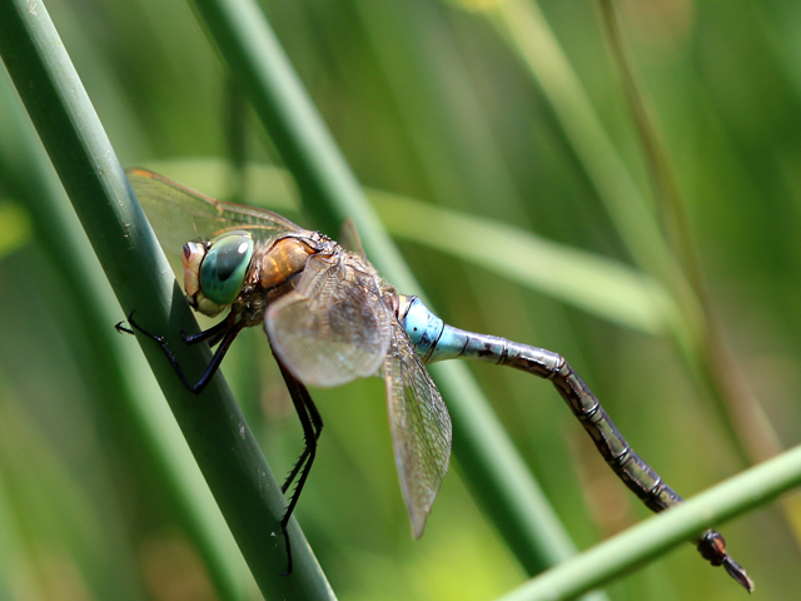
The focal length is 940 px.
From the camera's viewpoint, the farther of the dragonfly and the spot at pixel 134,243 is the dragonfly.
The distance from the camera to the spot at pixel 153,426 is 7.4 cm.
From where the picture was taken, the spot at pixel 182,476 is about 7.5 cm away.
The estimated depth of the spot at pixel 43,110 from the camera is 5.2 cm.
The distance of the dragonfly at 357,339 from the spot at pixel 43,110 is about 3.7 cm.
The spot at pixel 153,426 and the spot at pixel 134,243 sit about 2.3 cm from each other.
